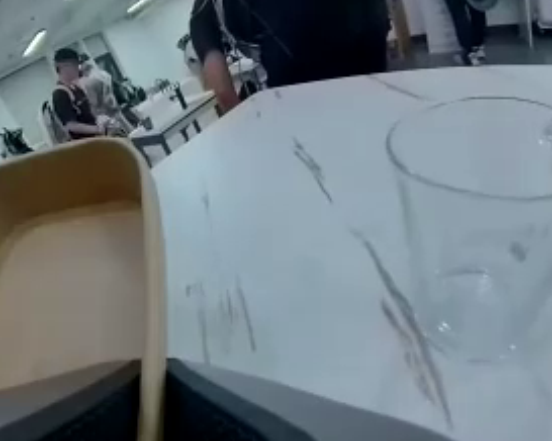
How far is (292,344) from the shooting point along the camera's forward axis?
0.17 metres

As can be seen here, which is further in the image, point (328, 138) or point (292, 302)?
point (328, 138)

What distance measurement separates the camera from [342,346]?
16.6 centimetres

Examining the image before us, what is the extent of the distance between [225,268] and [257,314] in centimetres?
5.8

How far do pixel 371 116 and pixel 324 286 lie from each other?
0.881 feet

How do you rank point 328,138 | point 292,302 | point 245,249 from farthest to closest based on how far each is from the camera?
point 328,138
point 245,249
point 292,302

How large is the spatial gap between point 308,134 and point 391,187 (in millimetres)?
165

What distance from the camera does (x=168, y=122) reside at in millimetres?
1947

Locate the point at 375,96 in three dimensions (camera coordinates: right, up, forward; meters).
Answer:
(0.148, 0.173, 0.440)

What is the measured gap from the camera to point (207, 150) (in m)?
0.47

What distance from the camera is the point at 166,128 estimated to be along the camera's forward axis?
1.87m

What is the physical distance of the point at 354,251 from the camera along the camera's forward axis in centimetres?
22.1

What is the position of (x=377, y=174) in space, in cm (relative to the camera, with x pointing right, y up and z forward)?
(9.2, 4.0, 28.7)

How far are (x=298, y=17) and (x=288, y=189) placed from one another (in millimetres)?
691

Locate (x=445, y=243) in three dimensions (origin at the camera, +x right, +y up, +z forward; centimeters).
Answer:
(11.1, -1.5, 20.3)

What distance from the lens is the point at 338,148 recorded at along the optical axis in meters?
0.35

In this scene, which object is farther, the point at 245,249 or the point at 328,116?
the point at 328,116

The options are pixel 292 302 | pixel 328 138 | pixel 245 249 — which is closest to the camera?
pixel 292 302

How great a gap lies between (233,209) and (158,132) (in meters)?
1.77

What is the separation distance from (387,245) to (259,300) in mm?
93

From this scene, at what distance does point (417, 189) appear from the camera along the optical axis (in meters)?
0.26

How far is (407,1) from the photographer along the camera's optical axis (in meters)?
3.01
